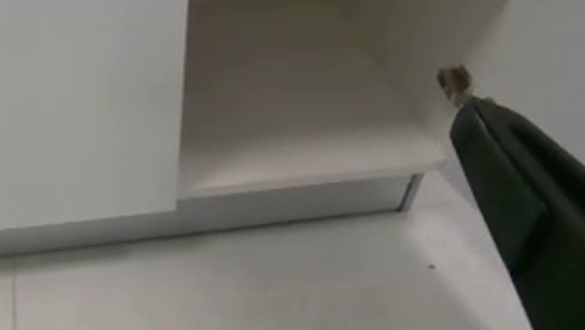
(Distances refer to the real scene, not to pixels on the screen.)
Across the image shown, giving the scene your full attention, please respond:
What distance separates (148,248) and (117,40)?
35.2 centimetres

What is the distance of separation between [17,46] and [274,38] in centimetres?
52.3

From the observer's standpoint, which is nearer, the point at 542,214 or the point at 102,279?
the point at 542,214

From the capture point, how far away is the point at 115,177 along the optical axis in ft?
2.540

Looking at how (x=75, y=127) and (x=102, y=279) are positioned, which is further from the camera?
(x=102, y=279)

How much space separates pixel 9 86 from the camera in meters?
0.650

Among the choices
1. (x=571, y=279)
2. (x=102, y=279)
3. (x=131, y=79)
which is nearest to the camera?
(x=571, y=279)

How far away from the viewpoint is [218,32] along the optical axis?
3.526ft

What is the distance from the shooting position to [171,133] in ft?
2.498

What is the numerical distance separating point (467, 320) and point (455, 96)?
286 mm

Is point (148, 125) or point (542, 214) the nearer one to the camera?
point (542, 214)

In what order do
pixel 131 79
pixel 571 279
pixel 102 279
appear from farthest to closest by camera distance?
1. pixel 102 279
2. pixel 131 79
3. pixel 571 279

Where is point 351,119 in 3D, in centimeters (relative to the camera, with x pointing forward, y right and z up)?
(99.7, 7.9, 6.4)

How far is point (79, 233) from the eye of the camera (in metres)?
0.884

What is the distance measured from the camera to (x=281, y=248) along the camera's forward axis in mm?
963

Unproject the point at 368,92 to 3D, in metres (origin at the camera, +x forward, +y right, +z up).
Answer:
(1.039, 0.105, 0.106)

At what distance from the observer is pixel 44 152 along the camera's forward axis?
71.5 centimetres

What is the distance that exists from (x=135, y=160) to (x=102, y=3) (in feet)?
0.670

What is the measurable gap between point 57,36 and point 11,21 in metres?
0.046

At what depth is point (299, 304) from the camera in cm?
90.1

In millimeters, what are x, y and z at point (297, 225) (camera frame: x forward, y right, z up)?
(1002, 4, -87)

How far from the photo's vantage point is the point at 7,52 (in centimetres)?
62.6

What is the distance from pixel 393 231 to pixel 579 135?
318 millimetres
